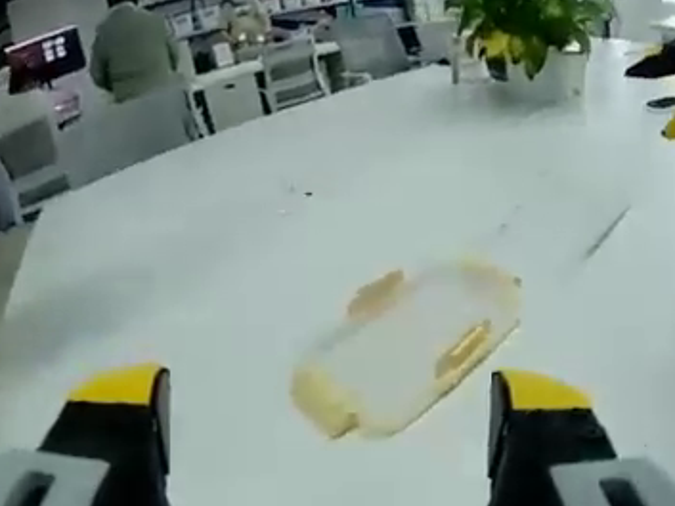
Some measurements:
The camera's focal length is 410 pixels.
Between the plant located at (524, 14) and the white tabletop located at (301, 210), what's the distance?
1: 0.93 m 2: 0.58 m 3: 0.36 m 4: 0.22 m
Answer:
2
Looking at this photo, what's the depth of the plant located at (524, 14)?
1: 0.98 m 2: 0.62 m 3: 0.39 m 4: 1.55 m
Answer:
2
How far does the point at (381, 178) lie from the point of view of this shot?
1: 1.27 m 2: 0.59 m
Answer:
2
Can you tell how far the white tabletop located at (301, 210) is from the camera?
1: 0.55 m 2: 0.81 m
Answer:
1
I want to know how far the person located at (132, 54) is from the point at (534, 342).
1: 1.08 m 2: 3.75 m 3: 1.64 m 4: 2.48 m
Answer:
4
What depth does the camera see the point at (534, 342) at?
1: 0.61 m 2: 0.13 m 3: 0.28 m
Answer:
3
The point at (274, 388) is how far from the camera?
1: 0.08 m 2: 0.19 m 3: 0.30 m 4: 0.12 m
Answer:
3
